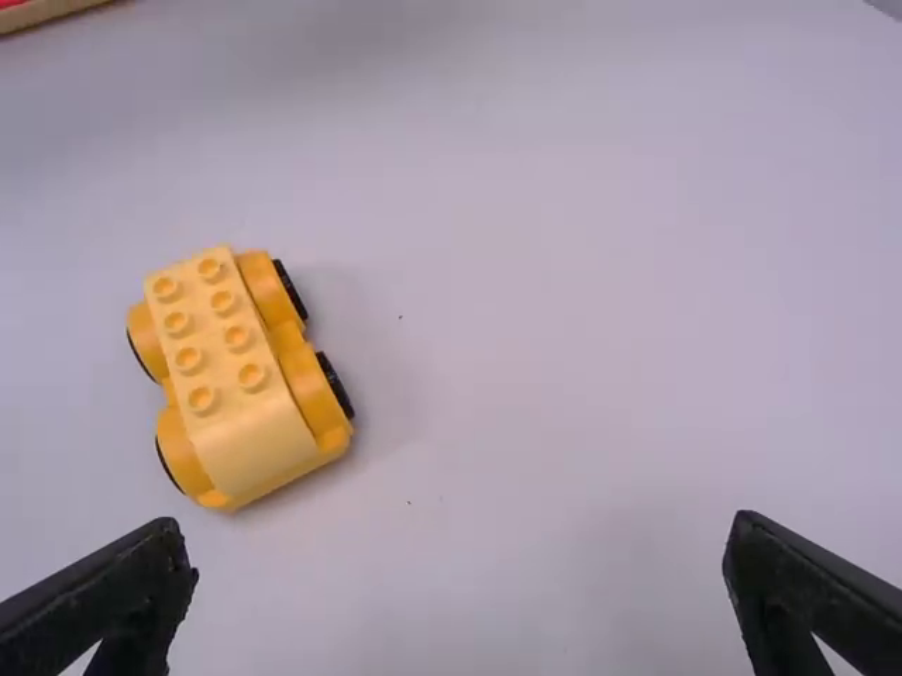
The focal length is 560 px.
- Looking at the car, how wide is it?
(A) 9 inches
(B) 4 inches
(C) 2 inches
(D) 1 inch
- C
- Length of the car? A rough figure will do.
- 3 inches
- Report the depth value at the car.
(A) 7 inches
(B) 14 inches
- A
